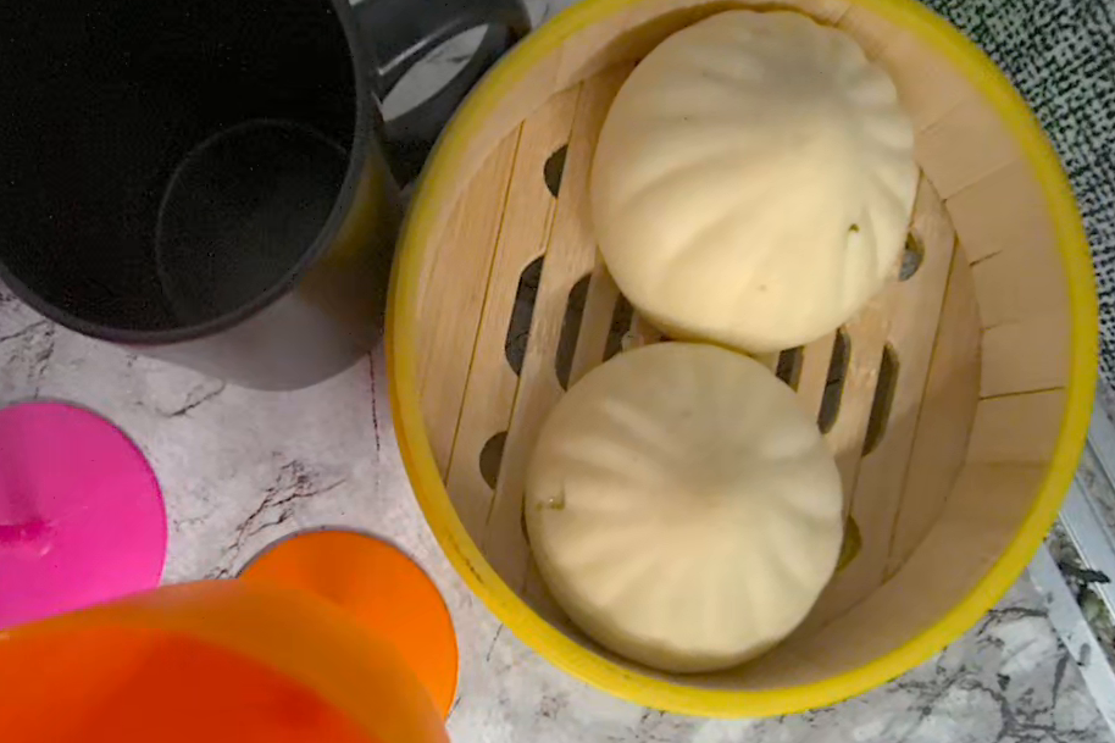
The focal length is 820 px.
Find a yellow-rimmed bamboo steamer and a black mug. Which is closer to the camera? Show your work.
Yellow-rimmed bamboo steamer: at (736, 700), depth ≈ 18.6 cm
Black mug: at (154, 112), depth ≈ 21.2 cm
Depths: 18.6 < 21.2
Answer: yellow-rimmed bamboo steamer
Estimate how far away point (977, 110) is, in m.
0.187
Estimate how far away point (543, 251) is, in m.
0.221
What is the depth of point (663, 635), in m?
0.186
